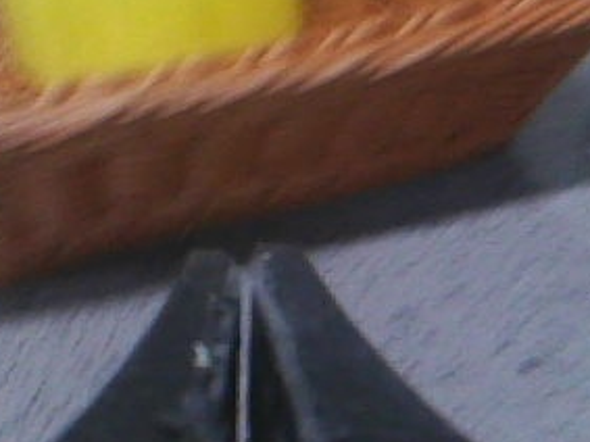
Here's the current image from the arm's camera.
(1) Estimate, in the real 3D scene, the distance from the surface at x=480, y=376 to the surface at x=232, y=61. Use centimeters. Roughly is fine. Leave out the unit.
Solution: 9
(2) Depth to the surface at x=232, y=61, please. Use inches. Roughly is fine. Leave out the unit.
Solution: 9
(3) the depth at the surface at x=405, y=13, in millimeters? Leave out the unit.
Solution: 378
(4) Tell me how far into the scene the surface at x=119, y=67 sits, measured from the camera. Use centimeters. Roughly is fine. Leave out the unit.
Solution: 33
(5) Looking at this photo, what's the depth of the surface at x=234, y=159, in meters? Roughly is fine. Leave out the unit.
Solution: 0.26
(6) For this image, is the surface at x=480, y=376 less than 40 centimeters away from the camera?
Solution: yes
